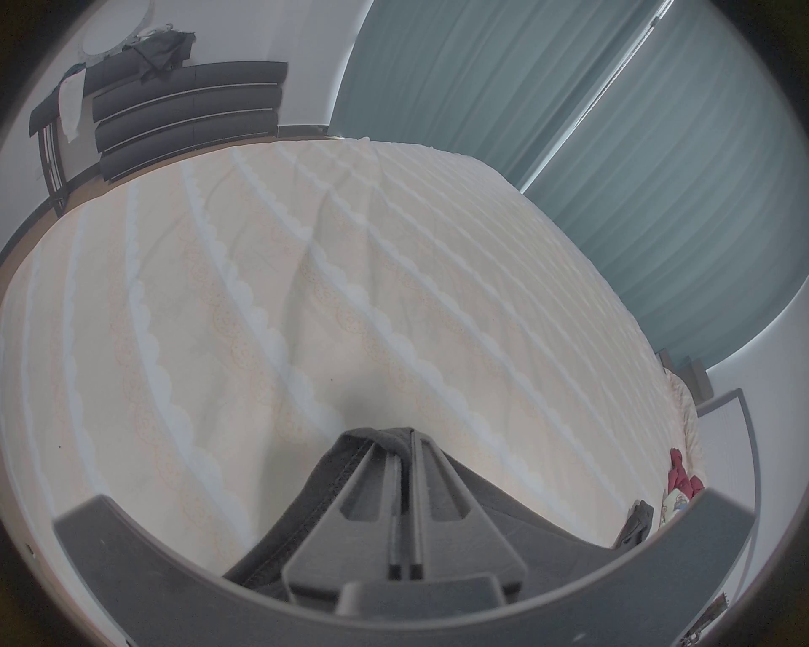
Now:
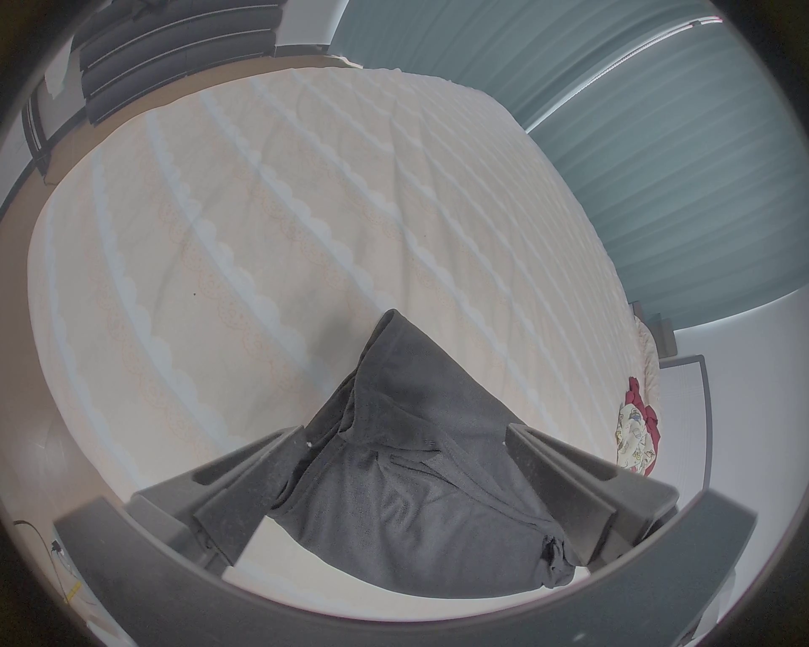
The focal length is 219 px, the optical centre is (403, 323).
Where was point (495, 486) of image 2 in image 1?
out of view
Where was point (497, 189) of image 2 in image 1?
[484, 266]
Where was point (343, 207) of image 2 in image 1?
[202, 344]
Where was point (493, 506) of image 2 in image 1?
out of view
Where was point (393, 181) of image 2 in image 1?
[296, 287]
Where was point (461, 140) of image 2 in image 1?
[433, 208]
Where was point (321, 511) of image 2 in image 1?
out of view
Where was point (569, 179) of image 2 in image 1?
[573, 234]
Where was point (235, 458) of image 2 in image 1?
on the gripper
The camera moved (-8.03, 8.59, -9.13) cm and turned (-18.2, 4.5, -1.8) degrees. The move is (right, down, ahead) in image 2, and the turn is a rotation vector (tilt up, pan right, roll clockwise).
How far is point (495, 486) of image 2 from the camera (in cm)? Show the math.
Match in image 1: out of view, so can't triangulate
Depth ≈ 18.4 cm
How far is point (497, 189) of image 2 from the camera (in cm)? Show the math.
Match in image 1: (484, 266)
Lens distortion: too large to triangulate
Depth ≈ 34.8 cm
